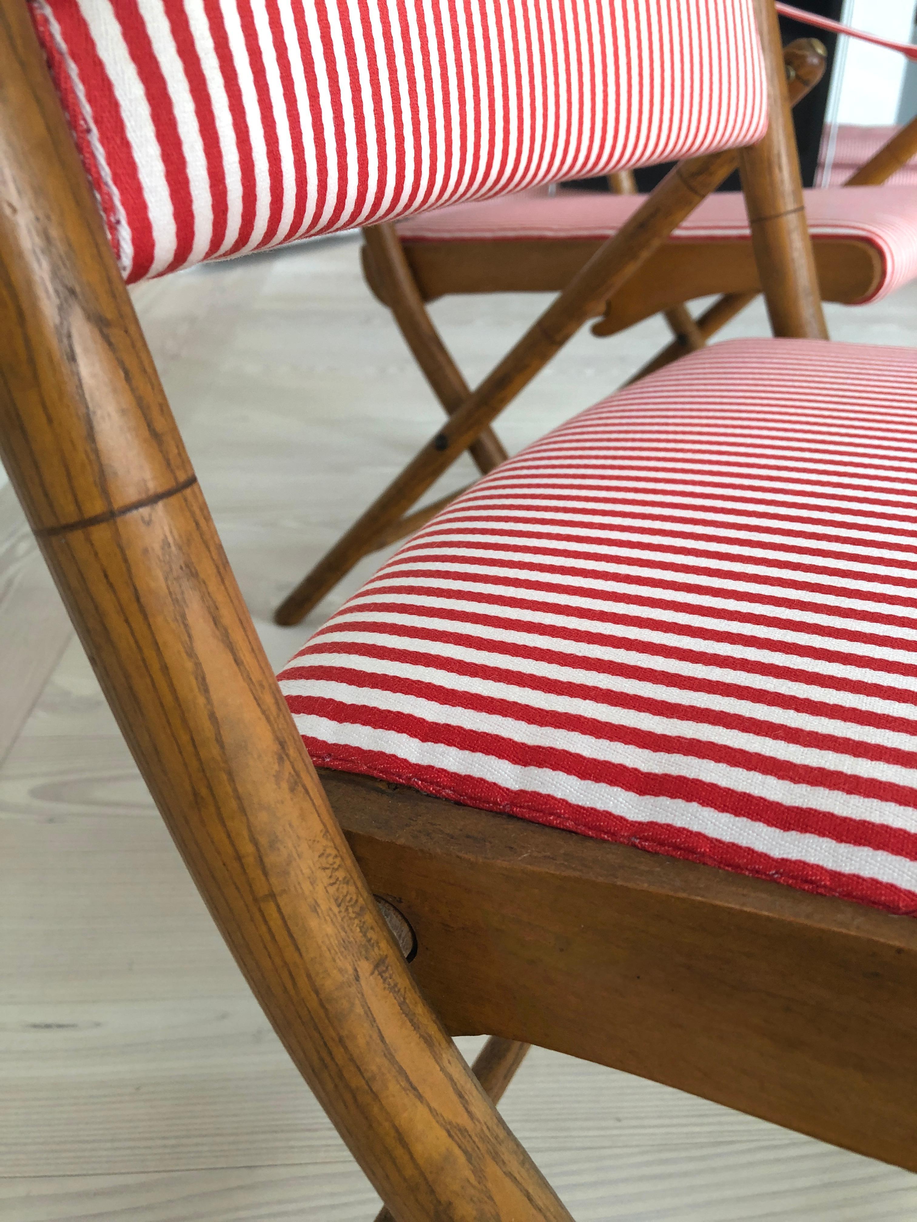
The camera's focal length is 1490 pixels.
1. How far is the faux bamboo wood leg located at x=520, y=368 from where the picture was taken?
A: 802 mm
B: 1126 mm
B
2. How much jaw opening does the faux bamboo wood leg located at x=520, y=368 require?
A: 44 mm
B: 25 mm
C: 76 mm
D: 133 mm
B
